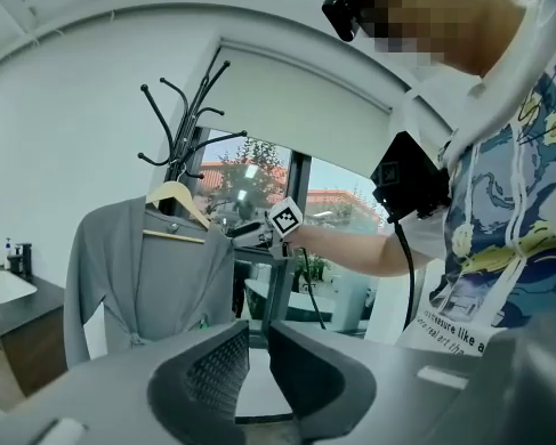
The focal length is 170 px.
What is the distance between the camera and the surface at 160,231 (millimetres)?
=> From the viewpoint of this photo, the surface at 160,231 is 409 mm away.
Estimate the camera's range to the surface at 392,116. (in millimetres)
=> Along the camera's viewing axis, the surface at 392,116 is 1372 mm out.
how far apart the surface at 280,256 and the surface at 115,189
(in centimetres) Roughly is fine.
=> The real-world distance between the surface at 280,256 and the surface at 115,189 is approximately 80 cm.
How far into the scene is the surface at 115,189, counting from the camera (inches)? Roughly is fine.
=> Looking through the camera, the surface at 115,189 is about 24 in away.
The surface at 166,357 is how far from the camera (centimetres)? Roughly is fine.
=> The camera sees the surface at 166,357 at a depth of 5 cm.
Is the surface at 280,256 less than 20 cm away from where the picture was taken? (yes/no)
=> no
